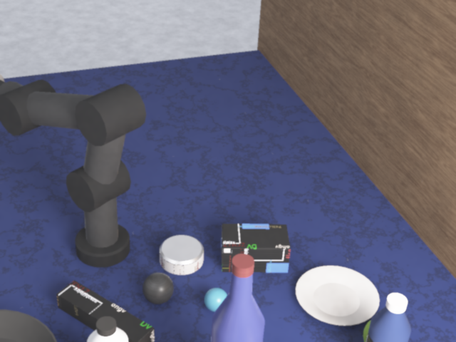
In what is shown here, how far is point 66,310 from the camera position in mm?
1271

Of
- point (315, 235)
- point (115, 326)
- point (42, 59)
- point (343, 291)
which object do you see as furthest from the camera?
point (42, 59)

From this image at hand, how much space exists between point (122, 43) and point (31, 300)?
2.595m

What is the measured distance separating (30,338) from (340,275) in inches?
22.82

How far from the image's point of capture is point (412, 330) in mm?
1285

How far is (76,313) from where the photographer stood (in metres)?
1.255

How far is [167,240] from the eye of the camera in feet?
4.594

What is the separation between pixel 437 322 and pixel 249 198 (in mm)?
486

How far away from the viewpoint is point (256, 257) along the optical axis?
1366 mm

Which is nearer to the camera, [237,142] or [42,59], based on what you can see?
[237,142]

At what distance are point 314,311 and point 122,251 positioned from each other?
382 mm

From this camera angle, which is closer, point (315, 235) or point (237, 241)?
point (237, 241)

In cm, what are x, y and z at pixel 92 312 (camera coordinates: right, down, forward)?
(-23.2, 24.3, 123.3)

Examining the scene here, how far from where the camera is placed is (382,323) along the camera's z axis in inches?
43.09

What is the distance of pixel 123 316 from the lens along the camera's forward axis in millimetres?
1228

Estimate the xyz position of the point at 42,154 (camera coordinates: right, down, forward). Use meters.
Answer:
(-0.436, -0.039, 1.685)

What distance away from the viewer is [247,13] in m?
4.140
